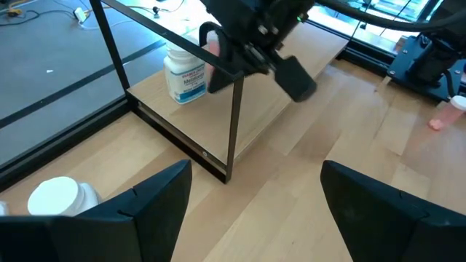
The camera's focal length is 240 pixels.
- With respect to the TCP, which is closer, the black post at <238, 83> or the pink bottle at <450, 113>?
- The black post.
- Sideways adjustment for the white bottle at <185, 68>?
- Left by 7.5cm.
- My hand camera: how far up or down to the white bottle at <185, 68> from my aim?
- Up by 3.1cm.
